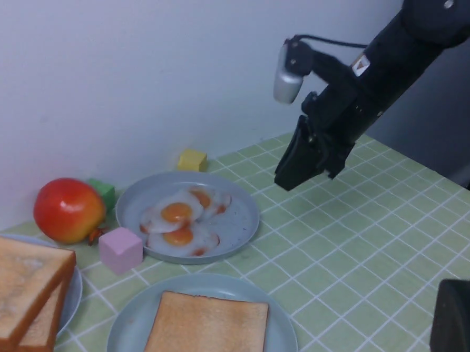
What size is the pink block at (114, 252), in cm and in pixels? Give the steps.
Physical span ≈ 5.2 cm
Edges: (100, 260), (140, 240)
Apparent span = √((140 - 100)² + (260 - 240)²) = 45 px
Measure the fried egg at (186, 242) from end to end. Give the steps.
Physical span ≈ 8.9 cm
Edges: (153, 250), (217, 235)
Apparent span = √((217 - 153)² + (250 - 235)²) = 66 px
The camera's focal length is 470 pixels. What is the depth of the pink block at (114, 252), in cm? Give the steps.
Depth = focal length × physical span / apparent span = 470 × 5.2 / 45 = 54.3 cm
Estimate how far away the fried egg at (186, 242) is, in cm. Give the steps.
Depth = focal length × physical span / apparent span = 470 × 8.9 / 66 = 63.4 cm
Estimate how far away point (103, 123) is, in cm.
61.5
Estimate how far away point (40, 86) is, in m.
0.533
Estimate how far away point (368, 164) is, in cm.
91.2
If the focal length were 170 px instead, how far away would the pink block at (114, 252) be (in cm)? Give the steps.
Depth = focal length × physical span / apparent span = 170 × 5.2 / 45 = 19.6 cm
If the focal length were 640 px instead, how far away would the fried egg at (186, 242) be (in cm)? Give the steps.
Depth = focal length × physical span / apparent span = 640 × 8.9 / 66 = 86.3 cm
